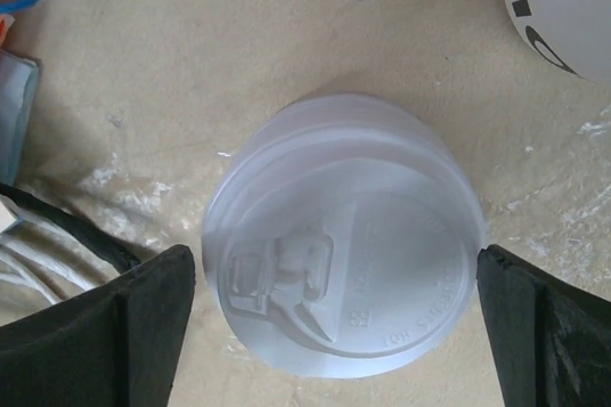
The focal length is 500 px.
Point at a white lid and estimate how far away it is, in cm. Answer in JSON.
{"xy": [343, 239], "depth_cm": 13.7}
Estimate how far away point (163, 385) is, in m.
0.12
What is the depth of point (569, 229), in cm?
18.3
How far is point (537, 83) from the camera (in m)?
0.17
